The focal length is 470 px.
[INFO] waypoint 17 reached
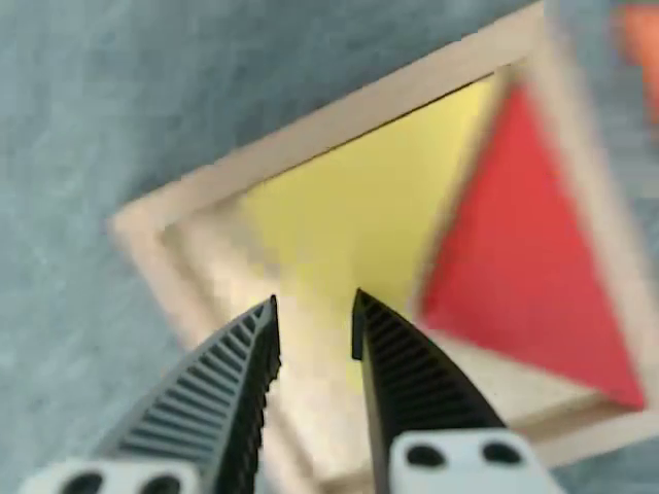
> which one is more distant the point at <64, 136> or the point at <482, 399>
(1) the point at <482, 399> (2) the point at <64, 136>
(2)
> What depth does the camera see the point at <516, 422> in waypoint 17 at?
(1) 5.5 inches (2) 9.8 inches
(1)
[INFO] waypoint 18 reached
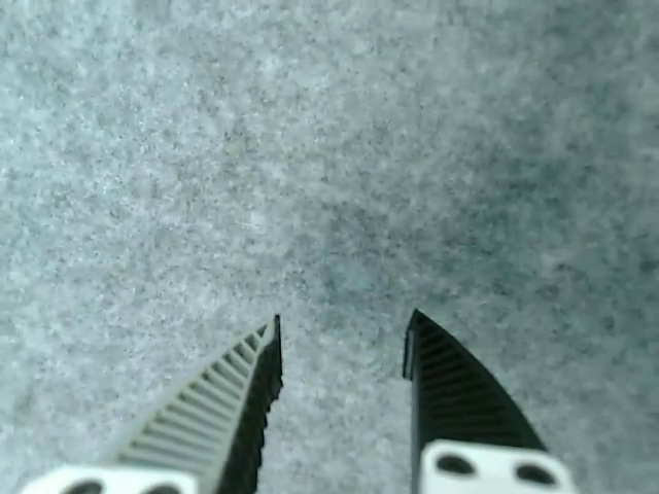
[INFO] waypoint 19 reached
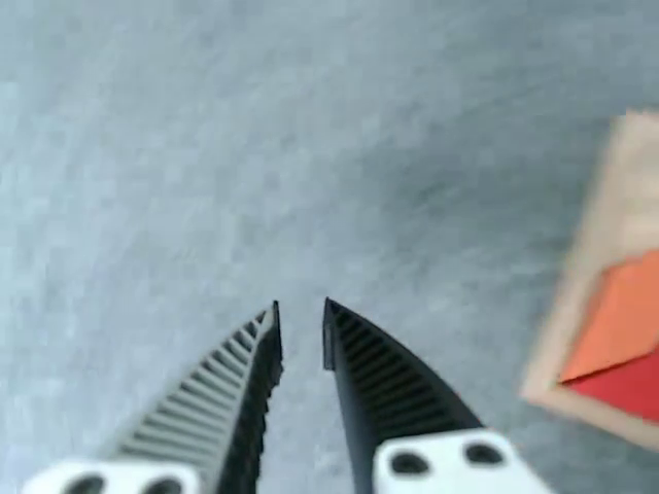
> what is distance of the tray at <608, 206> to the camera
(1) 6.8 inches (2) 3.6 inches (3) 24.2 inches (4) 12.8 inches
(1)
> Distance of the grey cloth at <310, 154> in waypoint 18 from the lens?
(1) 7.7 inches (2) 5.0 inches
(2)
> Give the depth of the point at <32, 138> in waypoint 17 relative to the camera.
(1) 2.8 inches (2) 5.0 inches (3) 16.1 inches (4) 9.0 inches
(2)
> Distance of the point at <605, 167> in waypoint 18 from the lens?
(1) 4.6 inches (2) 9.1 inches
(1)
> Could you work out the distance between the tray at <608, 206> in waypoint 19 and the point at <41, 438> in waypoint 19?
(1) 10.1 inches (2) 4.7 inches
(1)
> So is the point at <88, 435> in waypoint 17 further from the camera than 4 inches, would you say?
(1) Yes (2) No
(1)
